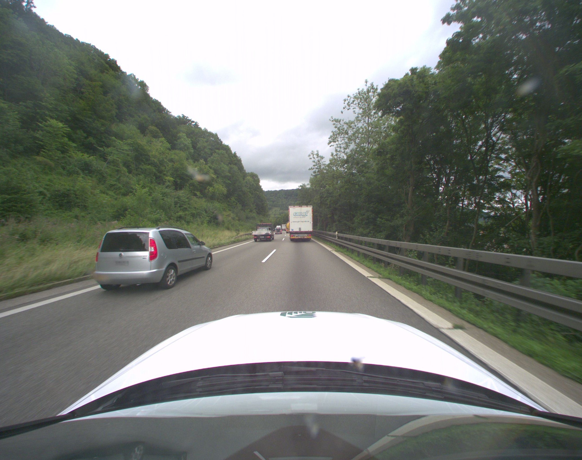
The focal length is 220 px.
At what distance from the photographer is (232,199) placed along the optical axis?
253 ft

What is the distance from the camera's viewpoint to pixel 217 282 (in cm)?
621

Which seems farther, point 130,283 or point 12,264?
point 12,264

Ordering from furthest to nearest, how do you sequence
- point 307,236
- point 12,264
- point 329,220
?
point 329,220, point 307,236, point 12,264

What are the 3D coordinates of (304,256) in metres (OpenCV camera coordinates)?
(0.51, 1.49, 11.73)

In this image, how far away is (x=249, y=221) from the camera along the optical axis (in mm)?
68592

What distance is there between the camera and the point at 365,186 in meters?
19.2

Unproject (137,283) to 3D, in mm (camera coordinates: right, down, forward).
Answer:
(-3247, 1119, 4501)

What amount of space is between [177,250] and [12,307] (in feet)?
10.3

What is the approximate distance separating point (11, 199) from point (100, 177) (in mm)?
24244

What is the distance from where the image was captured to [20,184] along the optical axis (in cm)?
1834

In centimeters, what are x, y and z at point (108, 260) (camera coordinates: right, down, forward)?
(-352, 59, 410)

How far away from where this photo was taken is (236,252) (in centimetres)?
1425

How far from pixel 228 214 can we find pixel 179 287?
59809 millimetres

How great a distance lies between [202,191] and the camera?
67.9m

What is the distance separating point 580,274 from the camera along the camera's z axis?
8.32ft

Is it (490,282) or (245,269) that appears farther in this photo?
(245,269)

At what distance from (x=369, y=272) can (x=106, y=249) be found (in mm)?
7178

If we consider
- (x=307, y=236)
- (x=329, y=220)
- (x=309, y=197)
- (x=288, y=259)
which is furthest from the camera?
(x=309, y=197)

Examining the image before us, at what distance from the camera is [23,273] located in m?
5.68

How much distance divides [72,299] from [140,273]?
1.06 m

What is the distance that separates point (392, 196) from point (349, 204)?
1568cm

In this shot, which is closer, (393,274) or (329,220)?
(393,274)
